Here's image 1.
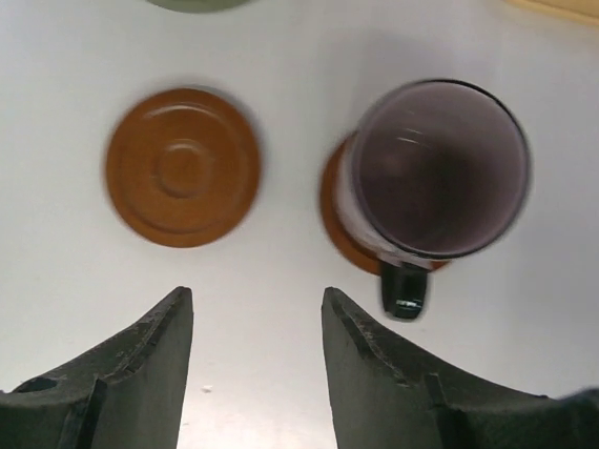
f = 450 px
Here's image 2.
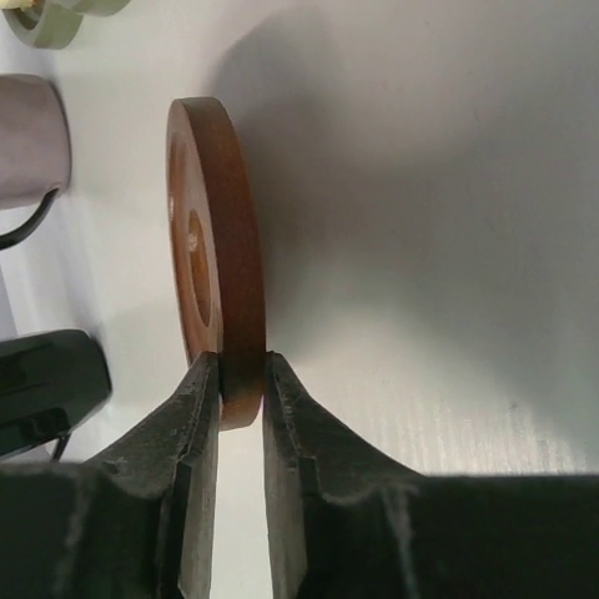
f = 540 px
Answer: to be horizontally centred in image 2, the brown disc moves right.
